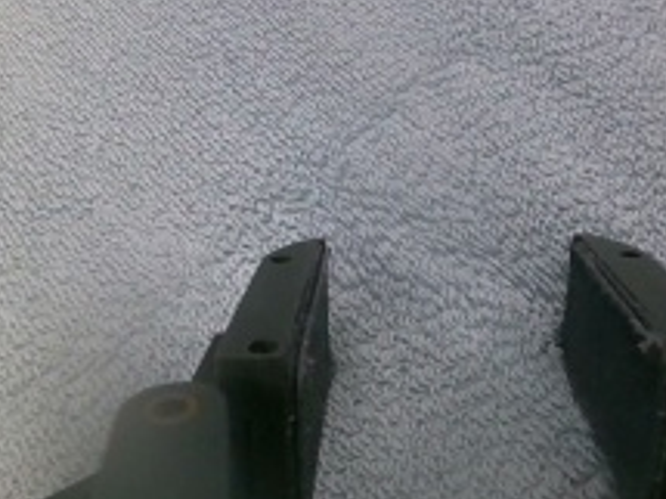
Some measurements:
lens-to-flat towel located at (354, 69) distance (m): 0.161
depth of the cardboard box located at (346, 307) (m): not visible
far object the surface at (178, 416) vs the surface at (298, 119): surface at (298, 119)
